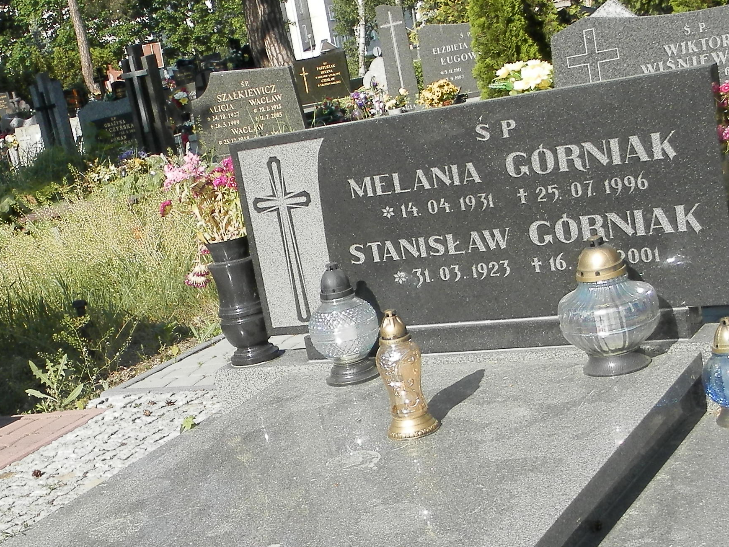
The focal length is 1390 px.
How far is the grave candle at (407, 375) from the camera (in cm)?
343.9
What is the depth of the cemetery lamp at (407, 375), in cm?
343.9
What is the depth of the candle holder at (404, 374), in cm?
343.9
